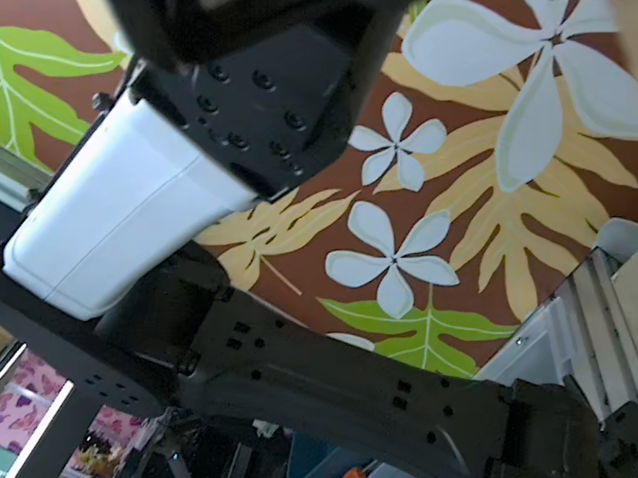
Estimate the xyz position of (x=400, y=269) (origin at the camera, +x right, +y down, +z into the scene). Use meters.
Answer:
(0.097, 0.032, 0.678)

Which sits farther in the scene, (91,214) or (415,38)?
(415,38)

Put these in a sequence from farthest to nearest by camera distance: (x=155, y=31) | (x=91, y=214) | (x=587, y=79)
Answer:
(x=587, y=79) > (x=91, y=214) > (x=155, y=31)

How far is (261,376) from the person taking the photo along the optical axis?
370mm

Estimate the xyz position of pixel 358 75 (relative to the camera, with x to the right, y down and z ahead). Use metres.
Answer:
(0.013, -0.044, 0.177)

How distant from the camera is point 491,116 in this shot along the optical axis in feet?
1.888

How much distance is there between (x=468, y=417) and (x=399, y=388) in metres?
0.045

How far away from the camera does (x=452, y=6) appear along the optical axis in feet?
1.748

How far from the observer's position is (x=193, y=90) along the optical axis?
0.621 feet

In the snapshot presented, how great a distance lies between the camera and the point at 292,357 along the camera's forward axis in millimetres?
374

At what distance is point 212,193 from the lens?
23.0 centimetres

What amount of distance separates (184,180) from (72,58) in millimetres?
443

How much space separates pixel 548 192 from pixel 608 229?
0.081 m

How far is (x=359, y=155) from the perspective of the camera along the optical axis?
0.618 m

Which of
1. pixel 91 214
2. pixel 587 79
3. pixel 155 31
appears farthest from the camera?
pixel 587 79

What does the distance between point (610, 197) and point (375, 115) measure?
0.848ft

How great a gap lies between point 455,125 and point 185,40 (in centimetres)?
53.6

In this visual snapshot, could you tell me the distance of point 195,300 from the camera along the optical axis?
0.382 metres

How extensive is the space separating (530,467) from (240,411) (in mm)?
178

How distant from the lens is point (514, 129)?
57.7 centimetres

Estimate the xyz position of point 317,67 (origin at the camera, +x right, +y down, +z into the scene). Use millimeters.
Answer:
(1, -43, 166)

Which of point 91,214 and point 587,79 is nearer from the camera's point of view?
point 91,214
